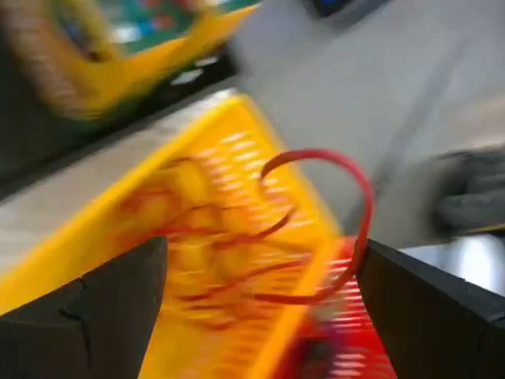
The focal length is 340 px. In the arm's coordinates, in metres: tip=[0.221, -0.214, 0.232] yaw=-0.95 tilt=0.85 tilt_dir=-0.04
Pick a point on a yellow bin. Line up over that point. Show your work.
Yellow bin: at (206, 220)
Going straight down, the gripper lands at: (146, 265)
Gap right in the picture ≈ 0.039 m
Gap up in the picture ≈ 0.031 m
Picture right, in the arm's axes = (cos(yaw), sin(yaw)) = (cos(-0.95), sin(-0.95)) = (0.582, -0.813)
Picture up, in the arm's axes = (-sin(yaw), cos(yaw)) = (0.813, 0.582)
Move = gap right × picture right + gap up × picture up = 0.039 × (0.582, -0.813) + 0.031 × (0.813, 0.582) = (0.048, -0.014) m
Target = tip + move = (0.221, -0.214) + (0.048, -0.014) = (0.269, -0.228) m
Distance to move = √(0.048² + (-0.014)²) = 0.050 m
Lined up to begin with (within 0.02 m)? 0.050 ≥ 0.02, so no
